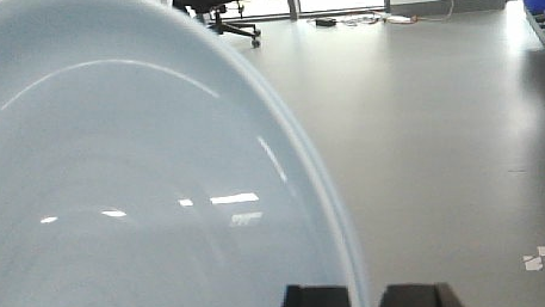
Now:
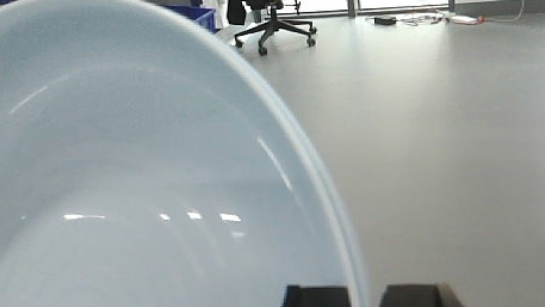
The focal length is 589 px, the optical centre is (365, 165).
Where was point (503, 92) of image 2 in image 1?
[436, 81]
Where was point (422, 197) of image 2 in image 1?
[367, 171]
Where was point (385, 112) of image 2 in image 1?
[330, 103]
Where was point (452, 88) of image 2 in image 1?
[390, 80]
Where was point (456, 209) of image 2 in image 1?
[397, 179]
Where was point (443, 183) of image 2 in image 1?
[385, 158]
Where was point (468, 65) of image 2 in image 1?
[404, 59]
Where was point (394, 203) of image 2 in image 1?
[342, 177]
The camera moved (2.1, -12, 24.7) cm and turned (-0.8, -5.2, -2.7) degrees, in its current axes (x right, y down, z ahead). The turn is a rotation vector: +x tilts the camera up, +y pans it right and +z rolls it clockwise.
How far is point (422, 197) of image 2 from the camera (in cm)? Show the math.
Same point in image 1: (367, 171)
Lens distortion: small
Without the rotation = (367, 171) rotated by (0.8, 5.2, 2.7) degrees = (421, 164)
Parallax in y = 164 - 197 = -33 px
Pixels from centre = 164 - 165 = -1 px
Depth = (focal length * move down - pixels from centre * move ahead) / parallax = (589 * (-12) - (-1) * 24.7) / (-33) = (-7068 - (-24.7)) / (-33) = -7043.3 / (-33) = 213.4 cm
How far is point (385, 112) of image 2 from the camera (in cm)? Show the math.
Same point in image 1: (330, 103)
Lens distortion: small
Without the rotation = (330, 103) rotated by (0.8, 5.2, 2.7) degrees = (387, 94)
Parallax in y = 94 - 112 = -18 px
Pixels from centre = 94 - 165 = -71 px
Depth = (focal length * move down - pixels from centre * move ahead) / parallax = (589 * (-12) - (-71) * 24.7) / (-18) = (-7068 - (-1753.7)) / (-18) = -5314.3 / (-18) = 295.2 cm
